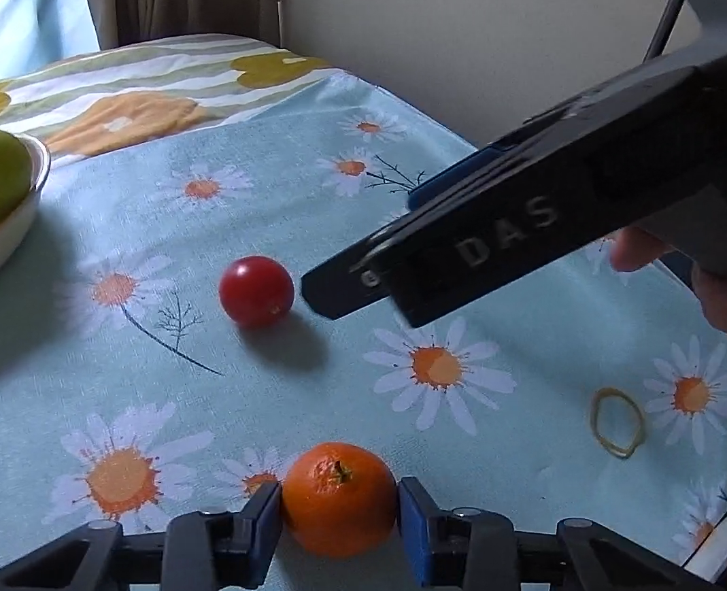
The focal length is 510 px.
[INFO] measured depth of the red tomato: 8.1 inches.
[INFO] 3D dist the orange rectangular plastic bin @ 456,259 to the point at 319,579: Orange rectangular plastic bin not visible.
[INFO] small orange pixel: 340,500
